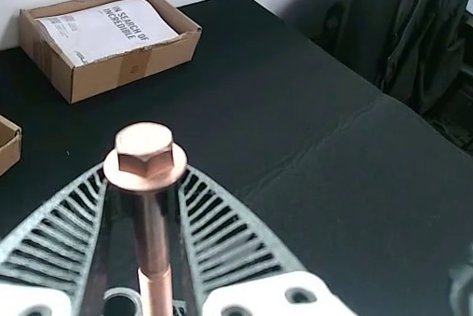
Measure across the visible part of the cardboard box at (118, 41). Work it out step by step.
True span ≈ 20.3 cm
Opposite edges: (32, 59), (198, 25)
Apparent span = √((198 - 32)² + (59 - 25)²) = 169 px
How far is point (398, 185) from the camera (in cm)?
49.8
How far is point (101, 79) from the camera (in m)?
0.459
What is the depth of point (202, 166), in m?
0.439
